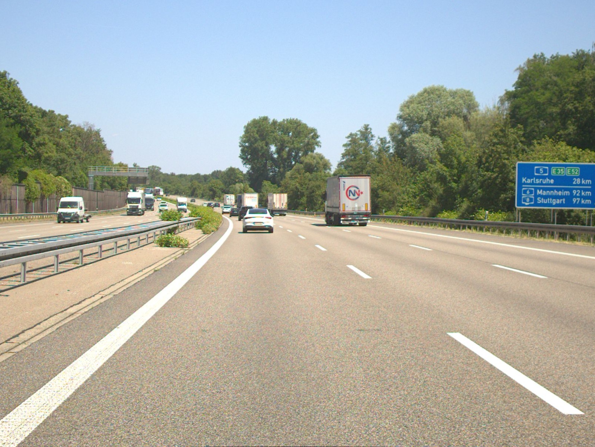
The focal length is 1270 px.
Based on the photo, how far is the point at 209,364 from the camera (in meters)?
12.3

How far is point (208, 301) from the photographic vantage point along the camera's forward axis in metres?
20.4

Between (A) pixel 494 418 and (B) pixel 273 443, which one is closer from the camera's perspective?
(B) pixel 273 443

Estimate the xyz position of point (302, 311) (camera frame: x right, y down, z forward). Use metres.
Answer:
(0.07, 1.27, 18.58)

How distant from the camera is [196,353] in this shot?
13.2 meters

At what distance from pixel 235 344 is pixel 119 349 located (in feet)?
4.50

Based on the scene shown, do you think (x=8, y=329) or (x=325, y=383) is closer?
(x=325, y=383)

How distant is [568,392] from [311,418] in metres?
2.46

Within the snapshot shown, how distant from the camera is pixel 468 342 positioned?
14.3m

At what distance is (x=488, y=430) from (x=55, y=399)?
347 cm

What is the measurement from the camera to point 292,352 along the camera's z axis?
13.3m

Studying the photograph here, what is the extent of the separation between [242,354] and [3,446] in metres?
5.20

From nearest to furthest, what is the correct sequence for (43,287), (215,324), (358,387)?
(358,387) → (215,324) → (43,287)

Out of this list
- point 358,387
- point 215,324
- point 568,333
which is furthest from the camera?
point 215,324

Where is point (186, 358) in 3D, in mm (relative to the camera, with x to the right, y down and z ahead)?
(-1105, 1332, 12689)

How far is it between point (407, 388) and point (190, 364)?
2497mm

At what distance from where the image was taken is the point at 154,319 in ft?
56.0

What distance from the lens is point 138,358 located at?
41.4 ft

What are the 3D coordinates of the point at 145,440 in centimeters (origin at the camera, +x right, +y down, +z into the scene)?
(-98, 140, 825)

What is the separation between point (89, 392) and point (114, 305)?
8937 millimetres

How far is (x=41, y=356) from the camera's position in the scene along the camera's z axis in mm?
12834

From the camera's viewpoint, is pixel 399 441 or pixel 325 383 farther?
pixel 325 383

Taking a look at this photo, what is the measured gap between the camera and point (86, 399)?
32.8 ft
